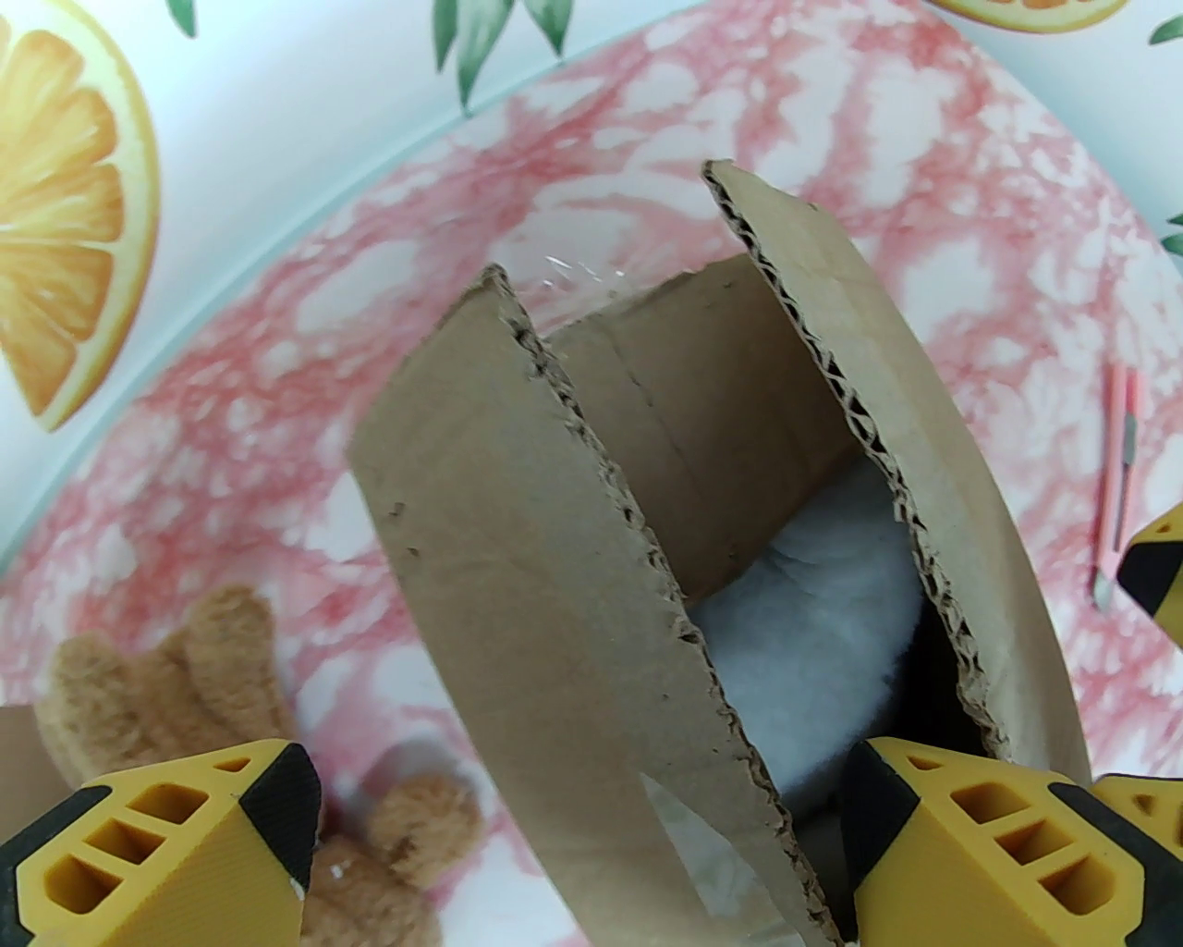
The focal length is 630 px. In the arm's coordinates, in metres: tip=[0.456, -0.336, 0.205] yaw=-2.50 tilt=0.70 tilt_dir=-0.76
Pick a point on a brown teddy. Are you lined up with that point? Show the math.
Brown teddy: at (203, 692)
Where the gripper would land if lowered straight down: (604, 664)
Error right in the image ≈ -0.175 m
Error up in the image ≈ -0.018 m
Image right, in the arm's axes = (cos(yaw), sin(yaw)) = (cos(-2.50), sin(-2.50)) = (-0.801, -0.598)
Image up, in the arm's axes = (-sin(yaw), cos(yaw)) = (0.598, -0.801)
Move = error right × image right + error up × image up = -0.175 × (-0.801, -0.598) + (-0.018) × (0.598, -0.801) = (0.129, 0.119) m
Target = tip + move = (0.456, -0.336) + (0.129, 0.119) = (0.585, -0.217) m
Length of the move = √(0.129² + 0.119²) = 0.176 m
Lined up (within 0.02 m)? 0.176 ≥ 0.02, so no
